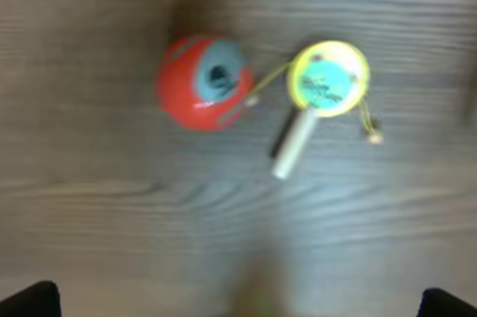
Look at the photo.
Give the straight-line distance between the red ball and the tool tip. About 0.135 m
